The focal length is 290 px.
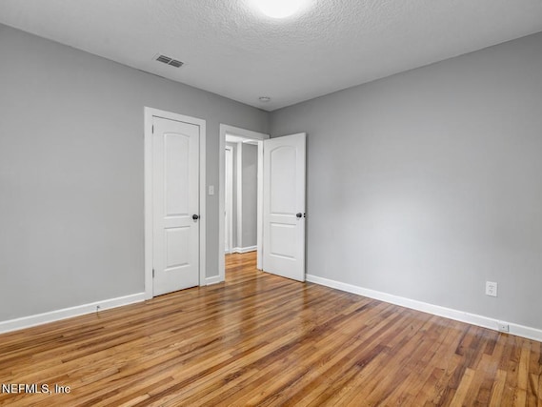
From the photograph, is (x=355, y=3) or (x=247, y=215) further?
(x=247, y=215)

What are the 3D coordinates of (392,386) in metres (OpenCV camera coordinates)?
(0.78, 1.18, 1.88)

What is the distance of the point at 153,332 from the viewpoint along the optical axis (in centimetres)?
257

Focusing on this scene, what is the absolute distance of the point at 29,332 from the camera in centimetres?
250

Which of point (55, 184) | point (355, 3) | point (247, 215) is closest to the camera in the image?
point (355, 3)

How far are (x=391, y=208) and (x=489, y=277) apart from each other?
1.12 m

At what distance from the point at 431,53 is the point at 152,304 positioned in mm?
3934

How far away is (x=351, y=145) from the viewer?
3802 millimetres

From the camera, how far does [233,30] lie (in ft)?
8.33

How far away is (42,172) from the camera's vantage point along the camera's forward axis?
2.66 m

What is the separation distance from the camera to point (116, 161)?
313 centimetres

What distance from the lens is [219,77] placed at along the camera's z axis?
138 inches

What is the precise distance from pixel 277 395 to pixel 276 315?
1.23 meters

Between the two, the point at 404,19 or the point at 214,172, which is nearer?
the point at 404,19

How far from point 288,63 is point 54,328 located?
3439mm

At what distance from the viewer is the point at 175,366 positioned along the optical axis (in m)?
2.04

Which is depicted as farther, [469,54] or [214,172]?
[214,172]

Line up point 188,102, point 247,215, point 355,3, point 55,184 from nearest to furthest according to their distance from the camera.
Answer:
point 355,3 → point 55,184 → point 188,102 → point 247,215

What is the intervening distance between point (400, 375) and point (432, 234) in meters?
1.63

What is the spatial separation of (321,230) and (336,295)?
908 millimetres

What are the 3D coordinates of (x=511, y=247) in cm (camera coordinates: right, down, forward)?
(218, 40, 267)

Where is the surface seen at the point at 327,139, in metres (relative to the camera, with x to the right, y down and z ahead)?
(0.78, -0.89, 4.07)

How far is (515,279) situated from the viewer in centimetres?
265
